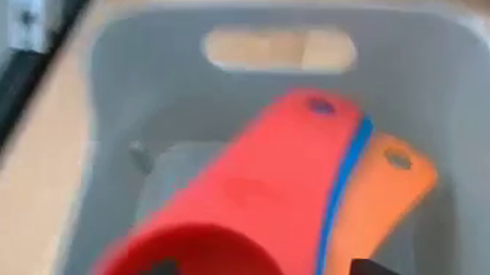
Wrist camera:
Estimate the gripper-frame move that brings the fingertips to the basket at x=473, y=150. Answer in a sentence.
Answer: 68 millimeters right, 16 millimeters up and 46 millimeters forward to get there.
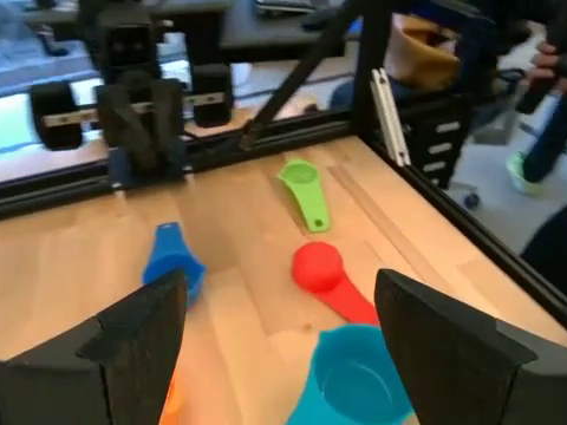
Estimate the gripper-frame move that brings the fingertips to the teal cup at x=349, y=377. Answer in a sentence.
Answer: 88 millimeters right, 209 millimeters down and 189 millimeters forward to get there.
